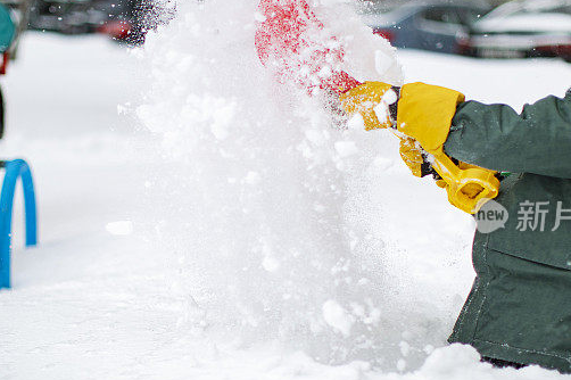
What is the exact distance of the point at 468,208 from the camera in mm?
2143

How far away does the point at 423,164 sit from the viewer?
2.18 meters

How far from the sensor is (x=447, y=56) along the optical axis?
40.4 ft

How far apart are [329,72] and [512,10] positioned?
11508 millimetres

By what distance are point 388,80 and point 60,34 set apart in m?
18.7

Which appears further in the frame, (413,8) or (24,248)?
(413,8)

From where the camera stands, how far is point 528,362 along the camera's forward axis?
1.99 meters

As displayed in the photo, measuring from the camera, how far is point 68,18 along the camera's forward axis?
1922 cm

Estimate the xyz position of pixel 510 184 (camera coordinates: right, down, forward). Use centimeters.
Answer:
(64, -1, 208)

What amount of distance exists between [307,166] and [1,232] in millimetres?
2174

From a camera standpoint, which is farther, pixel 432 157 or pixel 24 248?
pixel 24 248

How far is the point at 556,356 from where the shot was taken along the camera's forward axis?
196 centimetres

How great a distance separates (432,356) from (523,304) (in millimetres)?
401

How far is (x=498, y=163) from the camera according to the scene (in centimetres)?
179

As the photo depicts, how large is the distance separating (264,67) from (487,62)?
32.2ft

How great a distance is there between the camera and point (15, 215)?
5.35m

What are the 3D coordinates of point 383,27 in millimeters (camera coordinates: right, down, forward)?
(1604, -2642, 11985)

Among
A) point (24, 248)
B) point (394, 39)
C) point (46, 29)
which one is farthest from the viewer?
point (46, 29)

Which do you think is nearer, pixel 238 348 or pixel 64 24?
pixel 238 348

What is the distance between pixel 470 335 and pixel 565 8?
35.9 feet

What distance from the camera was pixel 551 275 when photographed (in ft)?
6.49

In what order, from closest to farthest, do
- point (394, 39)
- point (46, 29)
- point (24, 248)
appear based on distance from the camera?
point (24, 248), point (394, 39), point (46, 29)

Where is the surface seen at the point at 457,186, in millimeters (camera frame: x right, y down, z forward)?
(489, -11, 2072)
